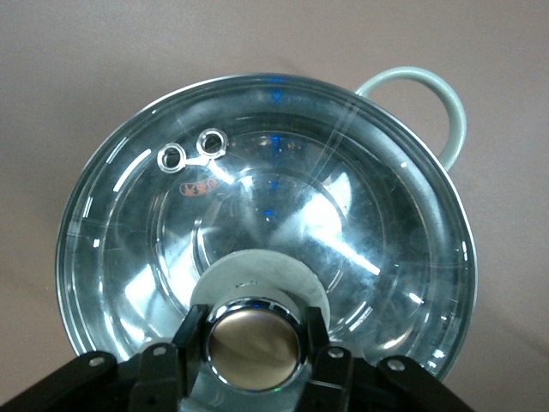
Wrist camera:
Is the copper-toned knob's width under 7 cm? Yes
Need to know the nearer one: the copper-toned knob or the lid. The copper-toned knob
